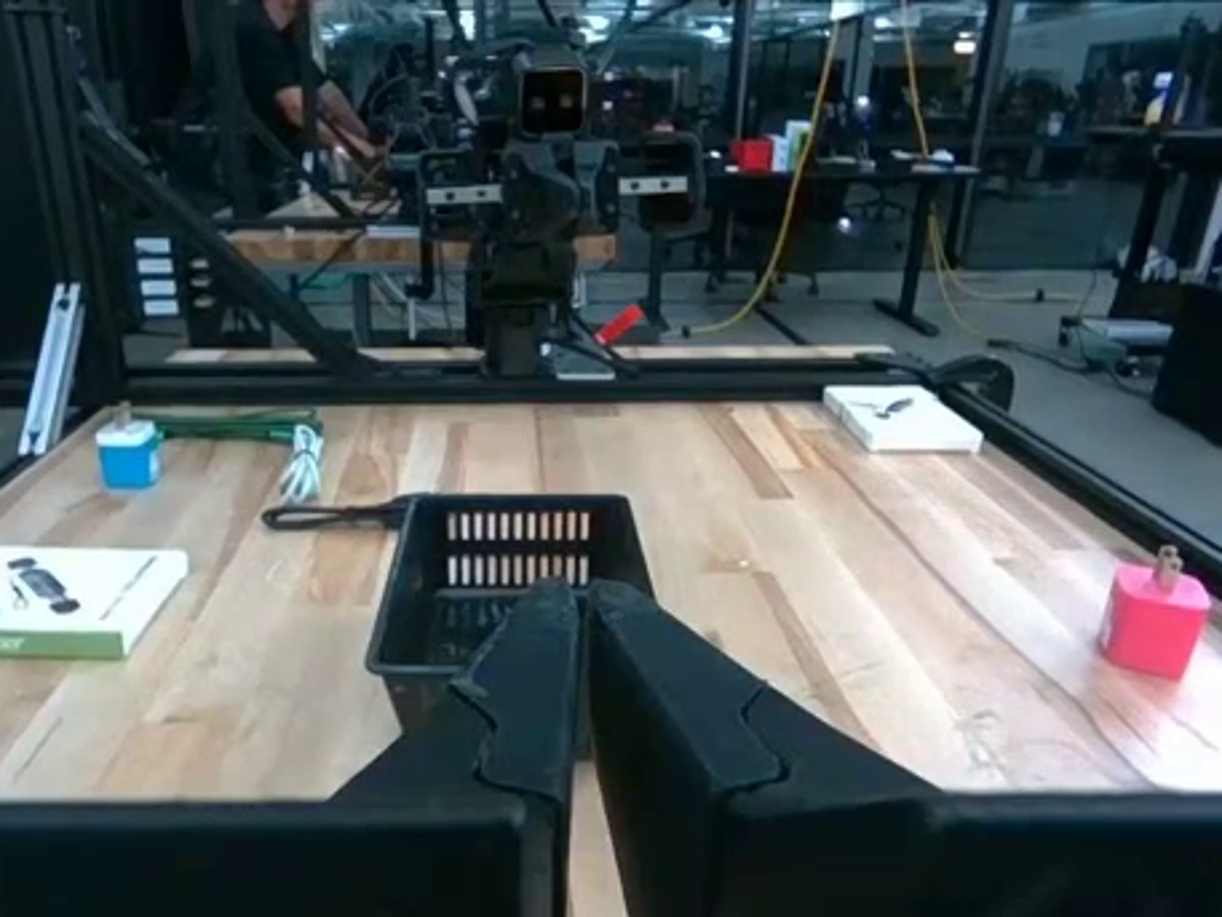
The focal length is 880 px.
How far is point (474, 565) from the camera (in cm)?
45.8
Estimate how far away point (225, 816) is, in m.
0.036
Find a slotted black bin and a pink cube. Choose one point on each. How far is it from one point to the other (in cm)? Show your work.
Slotted black bin: at (490, 544), depth ≈ 45.6 cm
Pink cube: at (1161, 605), depth ≈ 38.7 cm
Difference across the image ≈ 30.4 cm
Depth difference = 45.6 - 38.7 = 6.9 cm
Straight-line distance = √(difference across the image² + depth difference²) = √(30.4² + 6.9²) = 31.2 cm
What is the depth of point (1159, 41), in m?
3.607
